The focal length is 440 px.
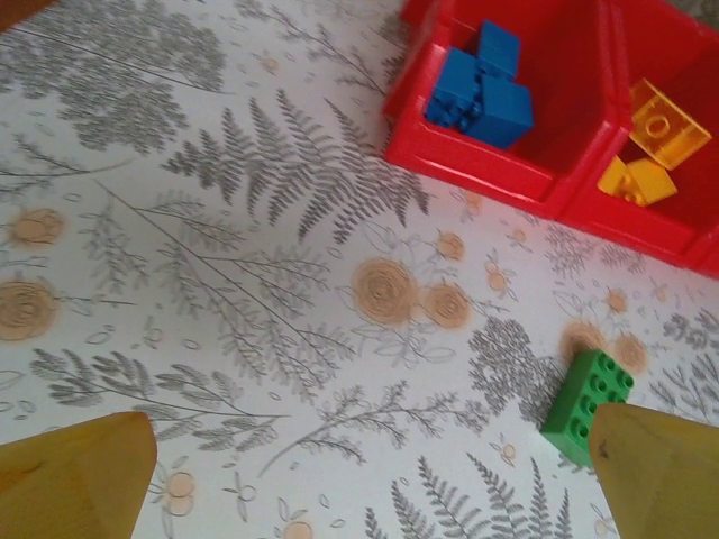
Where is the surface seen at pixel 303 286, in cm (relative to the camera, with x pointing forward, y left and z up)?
(23.8, 3.2, -0.9)

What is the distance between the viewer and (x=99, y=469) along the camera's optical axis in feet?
0.25

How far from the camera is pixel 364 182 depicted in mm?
272

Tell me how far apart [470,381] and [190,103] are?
0.745ft

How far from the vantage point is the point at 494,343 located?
27.0cm

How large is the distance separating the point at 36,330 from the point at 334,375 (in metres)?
0.14

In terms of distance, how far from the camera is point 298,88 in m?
0.28

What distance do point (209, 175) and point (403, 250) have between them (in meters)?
0.12

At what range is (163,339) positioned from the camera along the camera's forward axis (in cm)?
20.6

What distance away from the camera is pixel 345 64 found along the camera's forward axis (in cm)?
29.7

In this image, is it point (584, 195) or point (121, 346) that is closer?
point (121, 346)

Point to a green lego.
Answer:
[586, 404]

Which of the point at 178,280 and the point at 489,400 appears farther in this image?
the point at 489,400

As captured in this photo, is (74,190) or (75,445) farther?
(74,190)

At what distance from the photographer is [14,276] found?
0.633 ft

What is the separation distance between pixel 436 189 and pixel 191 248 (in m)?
0.16

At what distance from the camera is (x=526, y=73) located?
1.124 feet

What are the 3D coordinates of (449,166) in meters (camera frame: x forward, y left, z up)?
(0.257, -0.051, 0.061)
